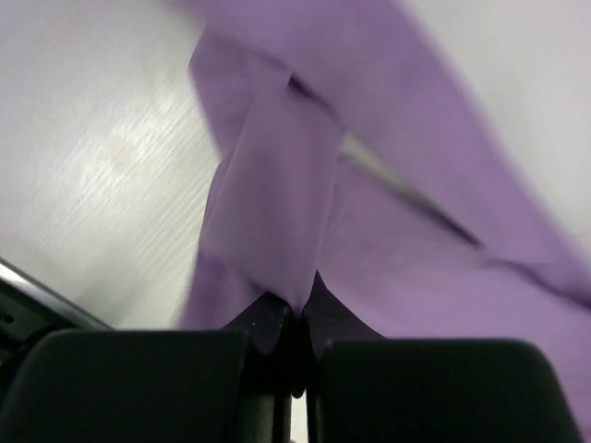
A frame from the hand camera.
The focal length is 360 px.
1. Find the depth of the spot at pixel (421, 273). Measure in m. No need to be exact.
around 0.31 m
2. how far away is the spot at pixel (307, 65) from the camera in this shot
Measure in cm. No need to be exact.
around 25 cm
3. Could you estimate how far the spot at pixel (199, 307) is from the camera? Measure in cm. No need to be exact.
around 29 cm
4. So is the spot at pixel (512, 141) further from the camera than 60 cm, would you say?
no
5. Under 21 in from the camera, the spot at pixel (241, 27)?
yes
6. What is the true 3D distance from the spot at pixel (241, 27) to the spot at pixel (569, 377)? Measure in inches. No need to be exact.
around 17 in
